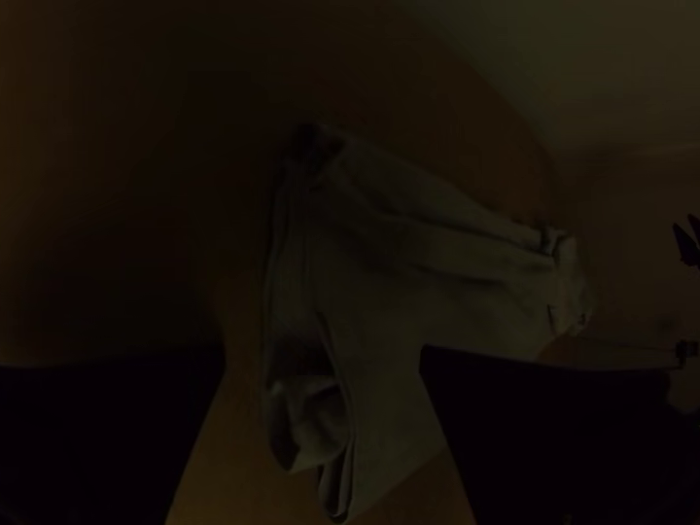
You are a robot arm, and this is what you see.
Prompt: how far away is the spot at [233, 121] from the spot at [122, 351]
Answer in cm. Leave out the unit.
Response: 10.2

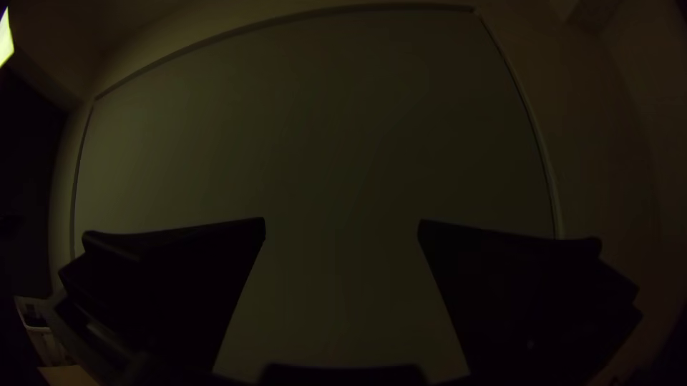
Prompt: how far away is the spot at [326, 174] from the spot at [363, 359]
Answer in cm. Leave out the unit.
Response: 43.2

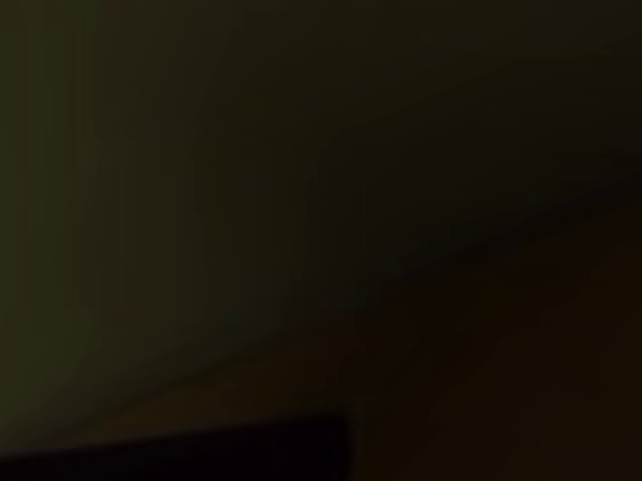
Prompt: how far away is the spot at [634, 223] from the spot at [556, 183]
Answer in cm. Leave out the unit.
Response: 7.4

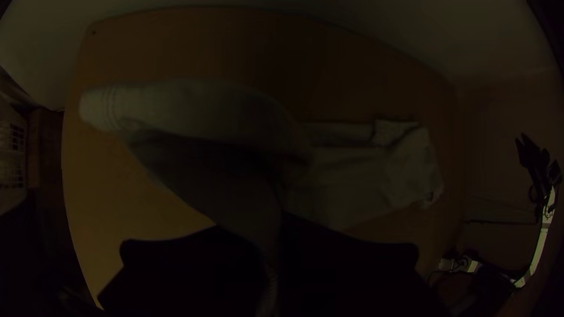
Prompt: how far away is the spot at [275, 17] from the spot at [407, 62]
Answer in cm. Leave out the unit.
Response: 41.6

